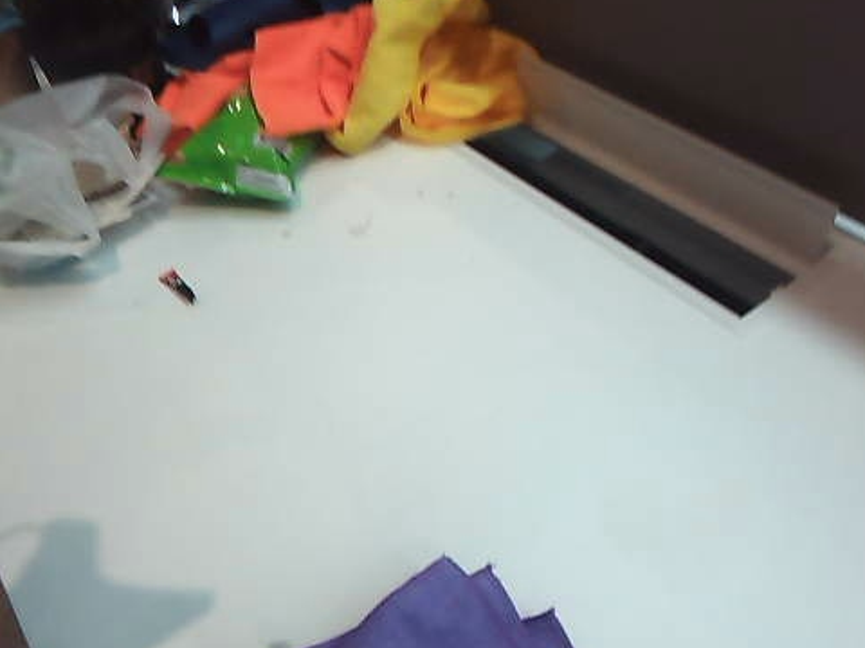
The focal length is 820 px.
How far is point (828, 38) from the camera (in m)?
0.604
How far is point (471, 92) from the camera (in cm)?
85.7
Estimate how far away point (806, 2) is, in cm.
60.2
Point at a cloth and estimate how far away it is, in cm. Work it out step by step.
Pixel: (307, 62)
Edge pixels: (253, 89), (360, 63)
Size in pixels = sqrt((360 - 253)^2 + (89 - 63)^2) = 110 px
Actual size ≈ 11.8 cm
Depth = focal length * actual size / size in pixels = 820 * 11.8 / 110 = 88.0 cm
